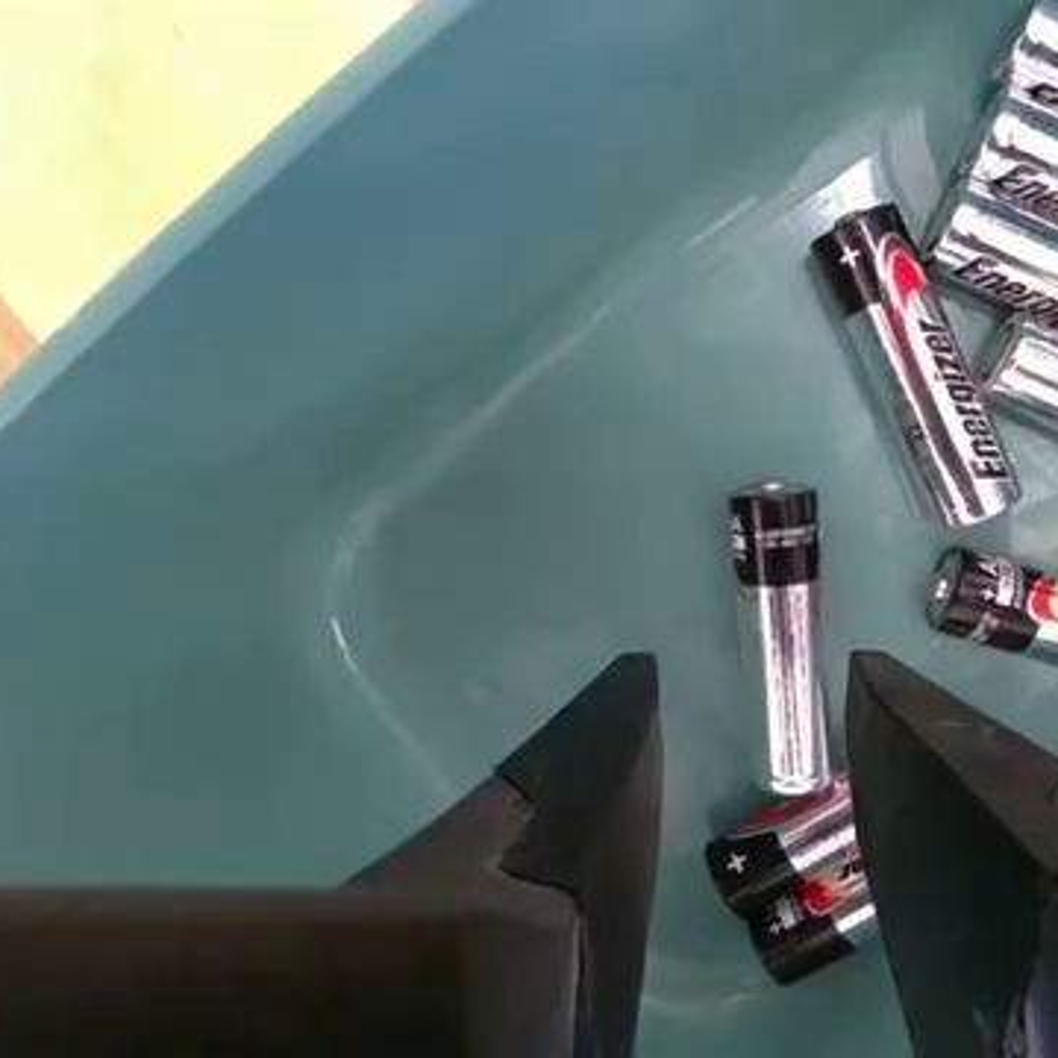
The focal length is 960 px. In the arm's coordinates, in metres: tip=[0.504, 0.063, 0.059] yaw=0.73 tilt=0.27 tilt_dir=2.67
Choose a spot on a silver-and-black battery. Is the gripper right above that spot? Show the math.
Silver-and-black battery: at (771, 509)
Going straight down, the gripper lands at: (744, 618)
Gap right in the picture ≈ 0.004 m
Gap up in the picture ≈ 0.018 m
Picture right, in the arm's axes = (cos(yaw), sin(yaw)) = (cos(0.73), sin(0.73)) = (0.745, 0.667)
Picture up, in the arm's axes = (-sin(yaw), cos(yaw)) = (-0.667, 0.745)
Move = gap right · picture right + gap up · picture up = 0.004 · (0.745, 0.667) + 0.018 · (-0.667, 0.745) = (-0.009, 0.016) m
Goal = tip + move = (0.504, 0.063) + (-0.009, 0.016) = (0.495, 0.079) m
Distance to move = √((-0.009)² + 0.016²) = 0.018 m
Lined up (within 0.02 m)? 0.018 < 0.02, so yes
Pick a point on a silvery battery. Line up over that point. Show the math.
Silvery battery: at (1006, 606)
Going straight down, the gripper lands at: (744, 618)
Gap right in the picture ≈ 0.041 m
Gap up in the picture ≈ 0.004 m
Picture right, in the arm's axes = (cos(yaw), sin(yaw)) = (cos(0.73), sin(0.73)) = (0.745, 0.667)
Picture up, in the arm's axes = (-sin(yaw), cos(yaw)) = (-0.667, 0.745)
Move = gap right · picture right + gap up · picture up = 0.041 · (0.745, 0.667) + 0.004 · (-0.667, 0.745) = (0.028, 0.030) m
Goal = tip + move = (0.504, 0.063) + (0.028, 0.030) = (0.532, 0.093) m
Distance to move = √(0.028² + 0.030²) = 0.041 m
Lined up before moving (within 0.02 m)? 0.041 ≥ 0.02, so no
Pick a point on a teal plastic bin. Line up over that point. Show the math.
Teal plastic bin: at (321, 512)
Going straight down, the gripper lands at: (744, 618)
Gap right in the picture ≈ -0.070 m
Gap up in the picture ≈ 0.017 m
Picture right, in the arm's axes = (cos(yaw), sin(yaw)) = (cos(0.73), sin(0.73)) = (0.745, 0.667)
Picture up, in the arm's axes = (-sin(yaw), cos(yaw)) = (-0.667, 0.745)
Move = gap right · picture right + gap up · picture up = -0.070 · (0.745, 0.667) + 0.017 · (-0.667, 0.745) = (-0.063, -0.034) m
Goal = tip + move = (0.504, 0.063) + (-0.063, -0.034) = (0.441, 0.029) m
Distance to move = √((-0.063)² + (-0.034)²) = 0.072 m
Lined up before moving (within 0.02 m)? 0.072 ≥ 0.02, so no
